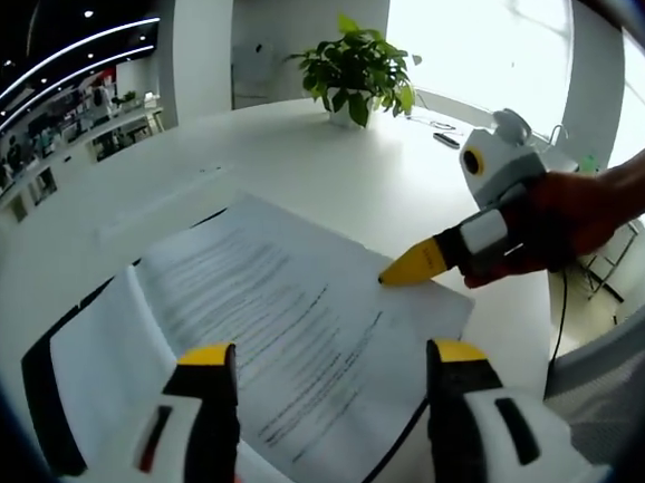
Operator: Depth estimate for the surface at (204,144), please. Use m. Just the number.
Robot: 0.534
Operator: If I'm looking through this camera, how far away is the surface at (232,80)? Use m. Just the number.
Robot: 2.669
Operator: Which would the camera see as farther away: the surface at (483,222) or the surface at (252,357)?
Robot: surface at (252,357)
